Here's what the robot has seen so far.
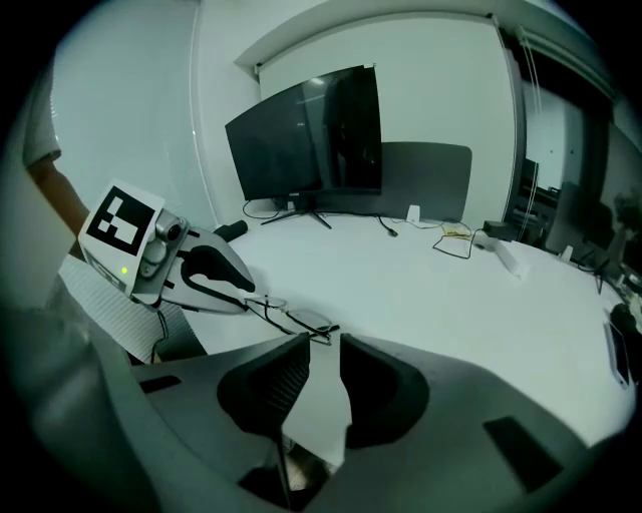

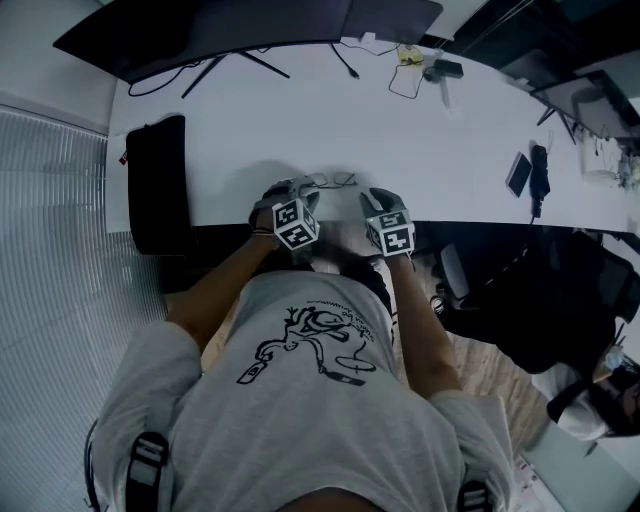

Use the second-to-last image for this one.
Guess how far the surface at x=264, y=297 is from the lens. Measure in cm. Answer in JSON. {"answer_cm": 26.1}
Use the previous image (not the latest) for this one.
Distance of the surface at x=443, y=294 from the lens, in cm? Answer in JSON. {"answer_cm": 20.9}
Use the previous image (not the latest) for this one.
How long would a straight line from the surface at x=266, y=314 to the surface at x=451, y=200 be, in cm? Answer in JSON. {"answer_cm": 58.7}
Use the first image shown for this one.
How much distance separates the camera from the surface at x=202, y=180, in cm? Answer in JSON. {"answer_cm": 65.4}
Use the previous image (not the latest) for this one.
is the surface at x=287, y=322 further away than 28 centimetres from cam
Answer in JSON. {"answer": false}
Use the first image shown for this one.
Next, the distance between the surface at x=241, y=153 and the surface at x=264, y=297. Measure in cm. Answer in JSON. {"answer_cm": 64.9}
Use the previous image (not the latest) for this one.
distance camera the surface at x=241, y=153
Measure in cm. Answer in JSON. {"answer_cm": 54.1}
